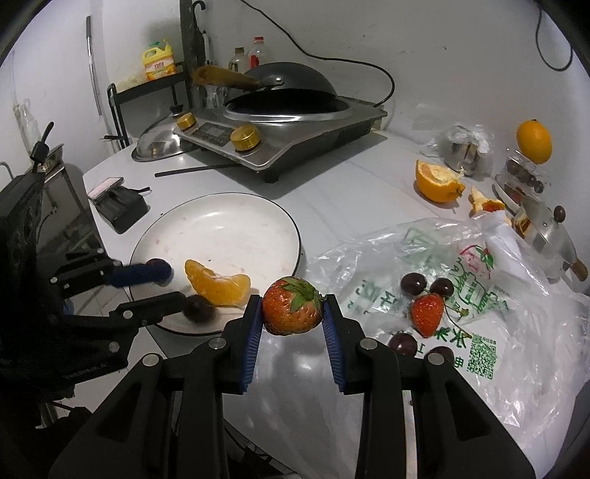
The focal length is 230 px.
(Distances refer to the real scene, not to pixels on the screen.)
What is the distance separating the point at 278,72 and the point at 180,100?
844 mm

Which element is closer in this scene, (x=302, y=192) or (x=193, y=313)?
(x=193, y=313)

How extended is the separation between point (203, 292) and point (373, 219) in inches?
9.00

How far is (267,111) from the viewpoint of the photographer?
0.354 metres

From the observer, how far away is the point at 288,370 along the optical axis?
0.162 m

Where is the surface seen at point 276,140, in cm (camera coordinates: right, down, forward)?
(-2.2, -13.8, 29.0)

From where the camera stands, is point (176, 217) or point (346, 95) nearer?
point (176, 217)

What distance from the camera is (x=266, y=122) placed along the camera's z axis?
34.6 centimetres

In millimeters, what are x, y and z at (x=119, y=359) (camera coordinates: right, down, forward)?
(-97, 66, 86)

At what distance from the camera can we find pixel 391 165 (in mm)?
408

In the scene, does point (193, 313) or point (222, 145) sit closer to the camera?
point (193, 313)

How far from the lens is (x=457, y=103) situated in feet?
1.249

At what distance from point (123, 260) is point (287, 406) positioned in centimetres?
26.6

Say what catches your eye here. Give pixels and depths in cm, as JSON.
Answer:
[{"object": "ripe red strawberry", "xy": [292, 311], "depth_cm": 10.2}]

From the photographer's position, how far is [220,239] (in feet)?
0.839

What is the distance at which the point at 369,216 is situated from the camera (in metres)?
0.296

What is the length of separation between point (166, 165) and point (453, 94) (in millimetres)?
720

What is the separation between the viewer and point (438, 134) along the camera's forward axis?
468mm
